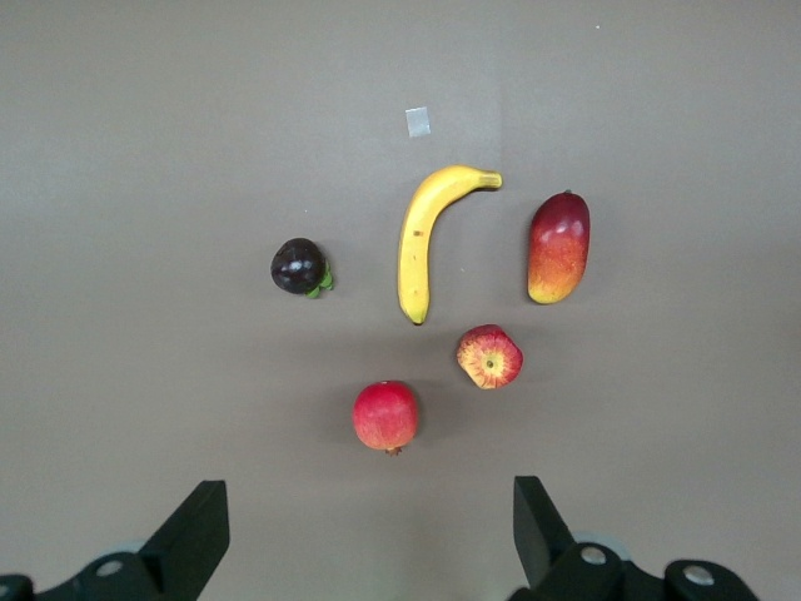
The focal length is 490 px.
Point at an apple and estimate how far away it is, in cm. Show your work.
Position in the image: (488, 353)
Edges: (468, 332), (510, 381)
Size in pixels = √((510 − 468)² + (381 − 332)²) = 65 px
True size ≈ 7.0 cm
Depth = focal length × true size ÷ size in pixels = 490 × 7.0 ÷ 65 = 52.8 cm
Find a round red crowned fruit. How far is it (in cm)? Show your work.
Position in the image: (384, 407)
Edges: (384, 381), (384, 450)
Size in pixels = 450 − 381 = 69 px
True size ≈ 7.7 cm
Depth = focal length × true size ÷ size in pixels = 490 × 7.7 ÷ 69 = 54.7 cm
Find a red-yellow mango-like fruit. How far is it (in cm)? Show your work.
Position in the image: (560, 224)
Edges: (556, 302), (562, 193)
Size in pixels = √((562 − 556)² + (302 − 193)²) = 109 px
True size ≈ 11.6 cm
Depth = focal length × true size ÷ size in pixels = 490 × 11.6 ÷ 109 = 52.1 cm
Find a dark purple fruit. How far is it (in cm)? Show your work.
Position in the image: (298, 268)
Edges: (285, 243), (314, 296)
Size in pixels = √((314 − 285)² + (296 − 243)²) = 60 px
True size ≈ 6.8 cm
Depth = focal length × true size ÷ size in pixels = 490 × 6.8 ÷ 60 = 55.5 cm
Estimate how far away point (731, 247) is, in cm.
54.8
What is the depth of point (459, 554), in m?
0.636
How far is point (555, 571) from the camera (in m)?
0.102
